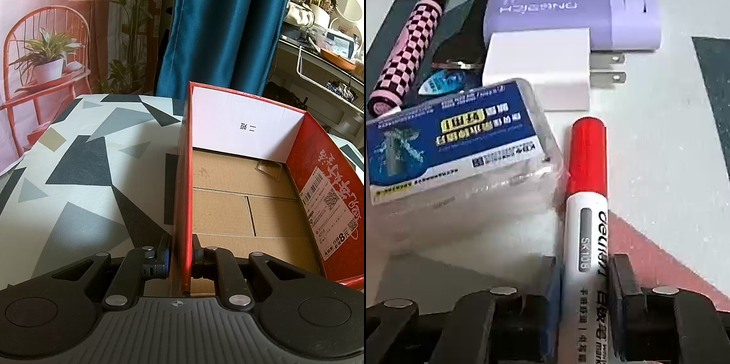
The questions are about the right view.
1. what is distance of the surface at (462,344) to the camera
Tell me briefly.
77 mm from the camera.
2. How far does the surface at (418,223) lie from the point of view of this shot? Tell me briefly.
Depth: 173 mm.
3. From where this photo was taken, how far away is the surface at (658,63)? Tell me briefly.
Somewhere near 234 mm.
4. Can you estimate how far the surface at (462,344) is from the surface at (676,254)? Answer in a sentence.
That's roughly 119 mm.
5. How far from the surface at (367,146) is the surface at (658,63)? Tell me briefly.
Approximately 144 mm.
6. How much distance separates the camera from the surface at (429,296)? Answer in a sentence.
That's 176 mm.
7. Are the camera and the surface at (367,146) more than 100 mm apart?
Yes
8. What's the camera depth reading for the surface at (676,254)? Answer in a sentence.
It's about 178 mm away.
